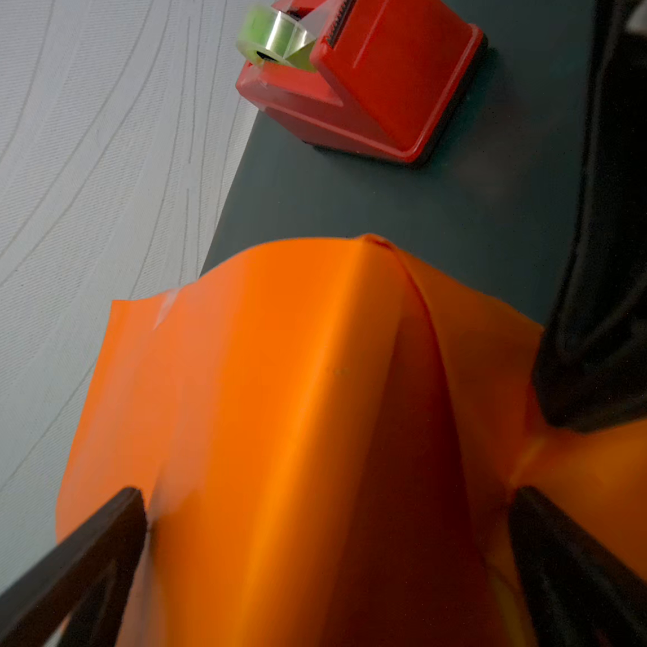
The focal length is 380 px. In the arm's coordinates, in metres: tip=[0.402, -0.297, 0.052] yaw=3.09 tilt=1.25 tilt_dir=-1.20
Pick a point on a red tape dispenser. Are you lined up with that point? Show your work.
Red tape dispenser: pixel (364, 98)
Spot straight below the gripper: (328, 514)
Error right in the picture ≈ 0.025 m
Error up in the picture ≈ 0.139 m
Picture right, in the arm's axes = (cos(yaw), sin(yaw)) = (cos(3.09), sin(3.09)) = (-0.999, 0.052)
Picture up, in the arm's axes = (-sin(yaw), cos(yaw)) = (-0.052, -0.999)
Move = error right · picture right + error up · picture up = 0.025 · (-0.999, 0.052) + 0.139 · (-0.052, -0.999) = (-0.032, -0.138) m
Target = tip + move = (0.402, -0.297) + (-0.032, -0.138) = (0.370, -0.435) m
Length of the move = √((-0.032)² + (-0.138)²) = 0.142 m
Lined up (within 0.02 m)? 0.142 ≥ 0.02, so no
